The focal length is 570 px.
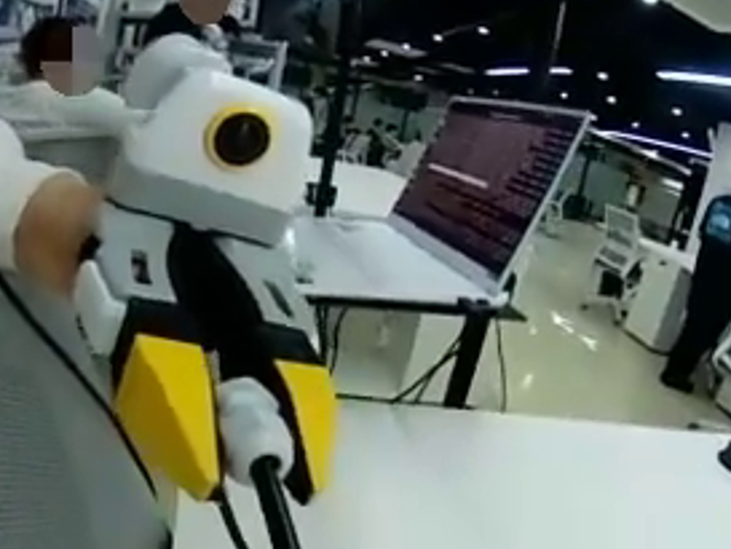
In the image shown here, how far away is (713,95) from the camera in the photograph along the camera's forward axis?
4.802 meters

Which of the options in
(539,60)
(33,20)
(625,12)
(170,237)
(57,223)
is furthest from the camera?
(625,12)

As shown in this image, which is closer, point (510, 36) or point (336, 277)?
point (336, 277)

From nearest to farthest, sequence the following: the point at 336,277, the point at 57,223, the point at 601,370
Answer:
the point at 57,223 → the point at 336,277 → the point at 601,370

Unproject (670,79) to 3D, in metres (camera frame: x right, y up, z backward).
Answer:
(2.954, 2.106, -4.794)

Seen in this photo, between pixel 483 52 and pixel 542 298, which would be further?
pixel 483 52

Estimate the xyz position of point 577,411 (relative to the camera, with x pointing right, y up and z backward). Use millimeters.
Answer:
(1016, -606, -2510)

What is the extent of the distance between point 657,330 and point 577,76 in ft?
9.885

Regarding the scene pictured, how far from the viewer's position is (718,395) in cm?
298.0

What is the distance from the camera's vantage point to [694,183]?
16.862 ft

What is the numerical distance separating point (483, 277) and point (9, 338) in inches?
20.11

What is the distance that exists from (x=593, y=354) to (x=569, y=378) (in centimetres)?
61.2

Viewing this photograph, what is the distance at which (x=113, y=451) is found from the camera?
0.346 metres

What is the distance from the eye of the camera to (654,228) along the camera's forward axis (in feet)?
16.874

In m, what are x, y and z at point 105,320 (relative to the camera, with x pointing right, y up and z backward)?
(-0.079, -0.011, -0.161)

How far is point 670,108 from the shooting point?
16.879ft

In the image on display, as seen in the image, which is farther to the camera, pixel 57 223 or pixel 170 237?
pixel 57 223

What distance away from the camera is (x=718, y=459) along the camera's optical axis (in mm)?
716

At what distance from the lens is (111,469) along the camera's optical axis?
337 mm

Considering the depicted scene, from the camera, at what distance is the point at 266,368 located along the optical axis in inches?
6.91

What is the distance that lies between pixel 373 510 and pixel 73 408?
0.896 feet

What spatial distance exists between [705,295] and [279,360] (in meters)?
3.534

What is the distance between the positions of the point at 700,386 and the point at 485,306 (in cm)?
327.0
